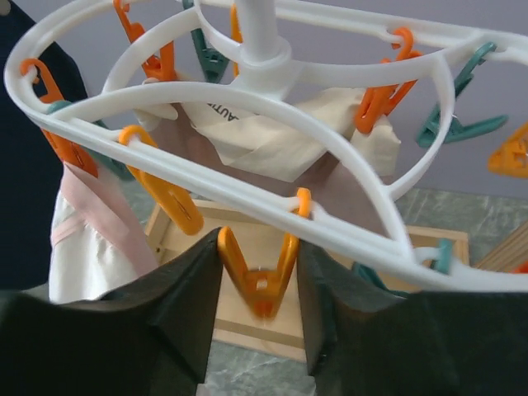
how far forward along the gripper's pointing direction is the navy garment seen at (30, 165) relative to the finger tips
~0.148 m
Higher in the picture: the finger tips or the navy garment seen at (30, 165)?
the navy garment seen at (30, 165)
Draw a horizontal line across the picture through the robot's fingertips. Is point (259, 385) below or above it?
below
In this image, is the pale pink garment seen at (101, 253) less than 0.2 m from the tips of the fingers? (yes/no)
yes
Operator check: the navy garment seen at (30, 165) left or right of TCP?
left
